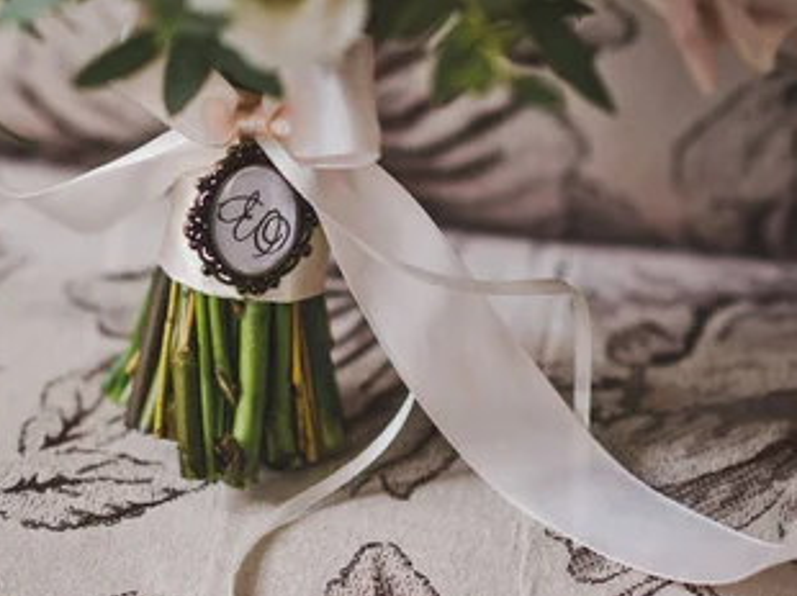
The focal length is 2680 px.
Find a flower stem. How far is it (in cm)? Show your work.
Location: (188, 391)
Opposite edges: (183, 291), (194, 479)
Size in pixels = sqrt((194 - 183)^2 + (479 - 291)^2) = 188 px
Physical size: about 4.4 cm
Depth = focal length * physical size / size in pixels = 2680 * 4.4 / 188 = 62.7 cm
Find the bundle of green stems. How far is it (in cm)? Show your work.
Location: (232, 381)
Opposite edges: (127, 348), (340, 420)
Size in pixels = sqrt((340 - 127)^2 + (420 - 348)^2) = 225 px
Physical size: about 5.3 cm
Depth = focal length * physical size / size in pixels = 2680 * 5.3 / 225 = 63.1 cm
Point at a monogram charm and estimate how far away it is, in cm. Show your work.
Location: (250, 222)
Opposite edges: (237, 145), (260, 294)
Size in pixels = sqrt((260 - 237)^2 + (294 - 145)^2) = 151 px
Physical size: about 3.5 cm
Depth = focal length * physical size / size in pixels = 2680 * 3.5 / 151 = 62.1 cm
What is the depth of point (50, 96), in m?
0.760
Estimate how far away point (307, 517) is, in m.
0.632
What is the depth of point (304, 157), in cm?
59.6
